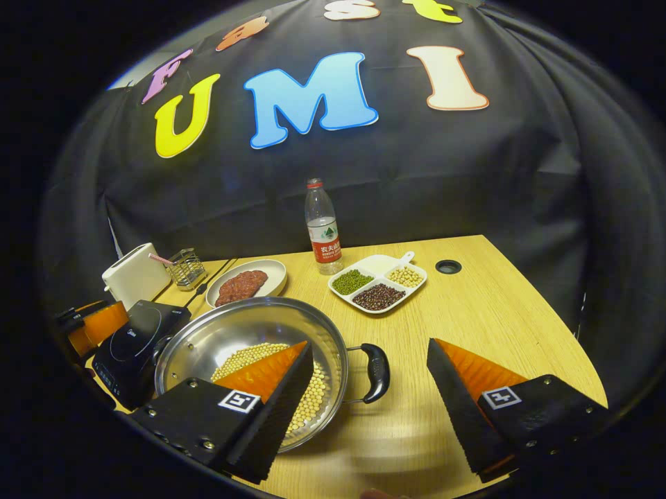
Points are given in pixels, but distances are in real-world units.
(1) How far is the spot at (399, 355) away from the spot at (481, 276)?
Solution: 23.3 cm.
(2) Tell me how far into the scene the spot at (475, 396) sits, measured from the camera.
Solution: 6.0 cm.
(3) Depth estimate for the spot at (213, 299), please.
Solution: 44.6 cm.
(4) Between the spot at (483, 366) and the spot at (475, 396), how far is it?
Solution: 2.9 cm.
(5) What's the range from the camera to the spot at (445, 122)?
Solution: 38.3 cm.
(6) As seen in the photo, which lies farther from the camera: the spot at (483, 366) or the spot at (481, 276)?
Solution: The spot at (481, 276).
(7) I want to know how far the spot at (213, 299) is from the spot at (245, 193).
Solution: 32.7 cm.
